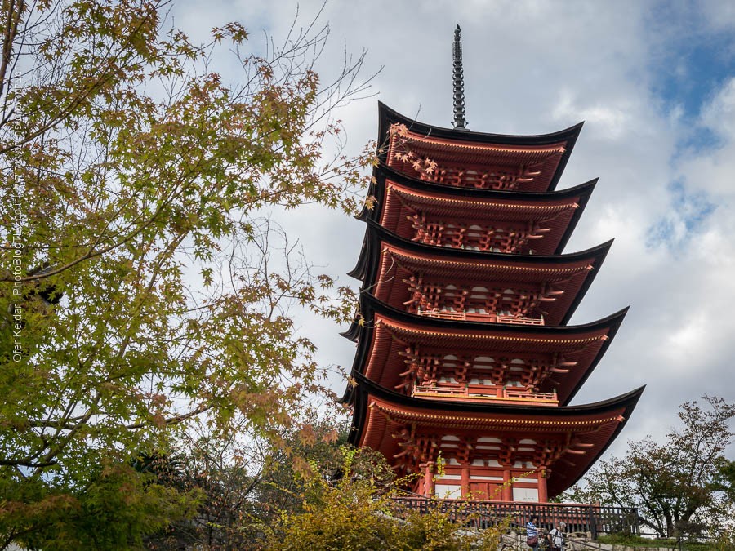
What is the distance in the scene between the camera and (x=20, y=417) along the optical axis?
22.9ft

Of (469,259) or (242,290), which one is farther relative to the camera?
(469,259)

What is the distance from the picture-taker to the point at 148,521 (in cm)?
810

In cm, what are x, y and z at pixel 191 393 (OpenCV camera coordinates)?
(-202, 136, 750)

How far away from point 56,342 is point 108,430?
123cm

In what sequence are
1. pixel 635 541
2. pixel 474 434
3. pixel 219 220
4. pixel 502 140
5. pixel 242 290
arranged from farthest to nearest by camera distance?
pixel 502 140, pixel 474 434, pixel 635 541, pixel 242 290, pixel 219 220

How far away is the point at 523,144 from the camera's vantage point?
22.9 m

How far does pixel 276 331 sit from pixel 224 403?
1.12 metres

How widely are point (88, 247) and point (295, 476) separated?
6566mm

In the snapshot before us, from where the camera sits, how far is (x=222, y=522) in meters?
15.8

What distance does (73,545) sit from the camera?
7348mm

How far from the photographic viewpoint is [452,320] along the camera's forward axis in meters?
18.3

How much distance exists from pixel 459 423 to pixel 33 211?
12.0 m

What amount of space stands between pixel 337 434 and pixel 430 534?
2.26 metres

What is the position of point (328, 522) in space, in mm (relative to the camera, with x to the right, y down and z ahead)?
(-595, 3798, 10031)

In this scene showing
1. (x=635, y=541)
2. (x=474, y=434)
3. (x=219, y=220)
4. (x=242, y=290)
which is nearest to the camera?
(x=219, y=220)

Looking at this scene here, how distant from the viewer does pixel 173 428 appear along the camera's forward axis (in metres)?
8.16

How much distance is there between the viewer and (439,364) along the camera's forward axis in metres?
18.9

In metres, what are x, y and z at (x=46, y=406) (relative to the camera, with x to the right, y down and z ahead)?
(-3.57, 1.47, 7.29)

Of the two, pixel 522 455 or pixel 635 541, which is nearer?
pixel 635 541

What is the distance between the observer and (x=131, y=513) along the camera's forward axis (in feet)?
25.2

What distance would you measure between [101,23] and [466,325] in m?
13.0

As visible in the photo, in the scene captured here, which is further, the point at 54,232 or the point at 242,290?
the point at 242,290
